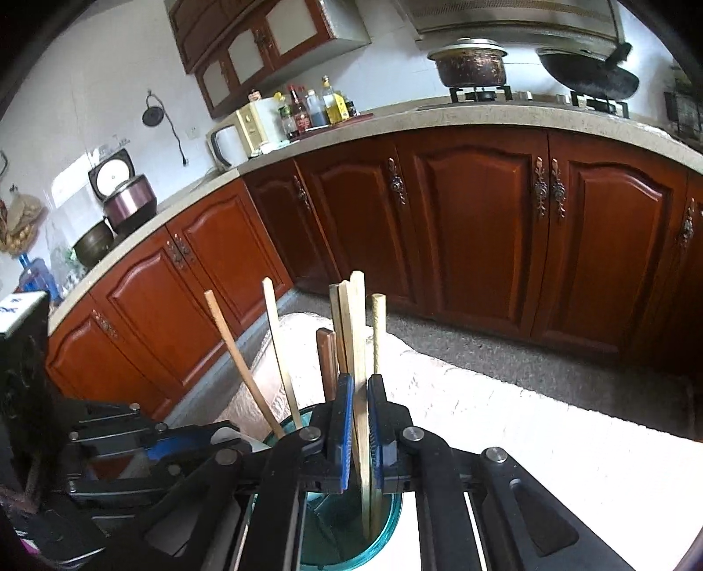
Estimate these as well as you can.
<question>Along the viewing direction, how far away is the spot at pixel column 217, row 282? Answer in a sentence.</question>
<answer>The spot at pixel column 217, row 282 has a depth from the camera of 110.2 centimetres.</answer>
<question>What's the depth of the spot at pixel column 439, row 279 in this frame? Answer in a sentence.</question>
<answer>Relative to the camera, the spot at pixel column 439, row 279 sits at a depth of 86.4 centimetres.</answer>
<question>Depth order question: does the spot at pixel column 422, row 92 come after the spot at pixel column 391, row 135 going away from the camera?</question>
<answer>Yes</answer>
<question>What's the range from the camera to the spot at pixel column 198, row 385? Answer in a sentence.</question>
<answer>The distance from the camera to the spot at pixel column 198, row 385 comes out to 110.4 centimetres.</answer>
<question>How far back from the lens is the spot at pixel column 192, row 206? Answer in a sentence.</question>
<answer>The spot at pixel column 192, row 206 sits 91.4 centimetres from the camera.</answer>
